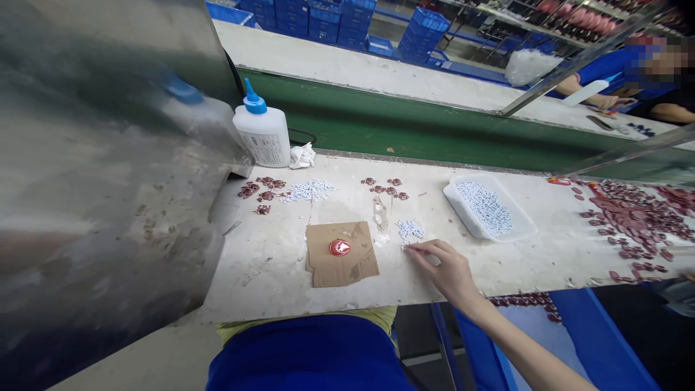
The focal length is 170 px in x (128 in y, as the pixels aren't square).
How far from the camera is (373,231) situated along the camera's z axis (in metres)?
0.356

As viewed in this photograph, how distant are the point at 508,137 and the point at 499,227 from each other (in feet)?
1.832

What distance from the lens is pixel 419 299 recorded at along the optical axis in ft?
1.014

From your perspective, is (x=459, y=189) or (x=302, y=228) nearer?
(x=302, y=228)

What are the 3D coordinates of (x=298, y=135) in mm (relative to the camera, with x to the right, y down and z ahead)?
(-108, -191, 400)

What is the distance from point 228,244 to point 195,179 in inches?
6.77

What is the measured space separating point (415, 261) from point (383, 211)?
143 mm

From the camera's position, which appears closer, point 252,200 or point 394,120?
point 252,200

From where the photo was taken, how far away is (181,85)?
8.07 inches

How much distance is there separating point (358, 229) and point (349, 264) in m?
0.086

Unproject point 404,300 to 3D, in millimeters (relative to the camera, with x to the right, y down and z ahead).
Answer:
(109, 245, 302)

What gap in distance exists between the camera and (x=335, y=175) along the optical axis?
0.401m

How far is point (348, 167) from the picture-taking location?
419 millimetres

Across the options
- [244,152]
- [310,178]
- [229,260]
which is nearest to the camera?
[229,260]

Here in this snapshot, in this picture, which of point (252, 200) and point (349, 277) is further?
point (252, 200)

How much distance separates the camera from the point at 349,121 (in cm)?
51.2

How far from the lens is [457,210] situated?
1.363ft

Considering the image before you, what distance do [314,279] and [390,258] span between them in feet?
0.505

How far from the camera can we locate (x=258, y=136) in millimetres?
265

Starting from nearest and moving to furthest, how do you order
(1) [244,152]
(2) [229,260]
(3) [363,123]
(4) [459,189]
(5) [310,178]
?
(2) [229,260], (1) [244,152], (5) [310,178], (4) [459,189], (3) [363,123]

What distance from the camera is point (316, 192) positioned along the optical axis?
0.369 metres

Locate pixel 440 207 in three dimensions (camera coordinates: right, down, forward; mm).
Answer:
(246, 37, 428)

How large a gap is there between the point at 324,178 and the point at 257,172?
14.6 centimetres
